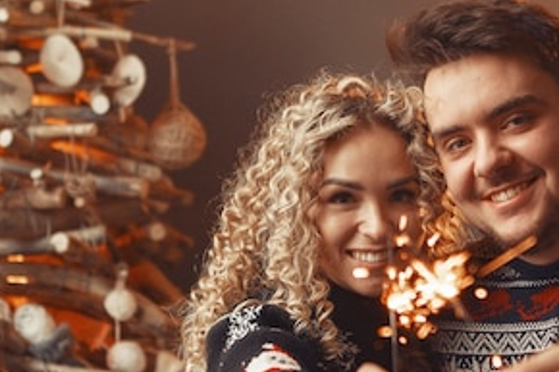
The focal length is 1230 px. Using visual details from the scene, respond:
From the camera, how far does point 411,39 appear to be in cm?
155

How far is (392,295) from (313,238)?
40 centimetres

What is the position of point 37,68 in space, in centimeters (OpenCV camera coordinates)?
(-54, -26, 278)

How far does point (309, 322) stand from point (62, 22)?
139cm

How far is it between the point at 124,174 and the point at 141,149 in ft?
0.29

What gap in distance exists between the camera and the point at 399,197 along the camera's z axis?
1.63 m

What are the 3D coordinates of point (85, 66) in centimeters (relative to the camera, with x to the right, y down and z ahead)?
(-43, -27, 278)

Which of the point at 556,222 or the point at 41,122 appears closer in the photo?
the point at 556,222

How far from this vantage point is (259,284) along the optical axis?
1726mm

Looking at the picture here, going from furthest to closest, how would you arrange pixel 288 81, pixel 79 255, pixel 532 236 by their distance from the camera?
pixel 288 81 → pixel 79 255 → pixel 532 236

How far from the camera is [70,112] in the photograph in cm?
275

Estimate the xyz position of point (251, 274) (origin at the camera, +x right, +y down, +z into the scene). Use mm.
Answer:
(-39, 126, 1742)

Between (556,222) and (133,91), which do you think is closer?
(556,222)

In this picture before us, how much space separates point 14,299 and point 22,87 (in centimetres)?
46

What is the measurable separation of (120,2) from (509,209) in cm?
165

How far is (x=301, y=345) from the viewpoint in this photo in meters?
1.50

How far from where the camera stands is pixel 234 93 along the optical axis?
3.47 m

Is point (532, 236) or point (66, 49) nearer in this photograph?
point (532, 236)

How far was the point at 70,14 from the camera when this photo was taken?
9.13 feet

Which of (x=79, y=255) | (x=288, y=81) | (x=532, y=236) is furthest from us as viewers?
(x=288, y=81)

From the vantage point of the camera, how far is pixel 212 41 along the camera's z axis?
3473 millimetres

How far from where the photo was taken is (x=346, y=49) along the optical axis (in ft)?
11.3

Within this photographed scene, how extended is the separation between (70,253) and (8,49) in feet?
1.58
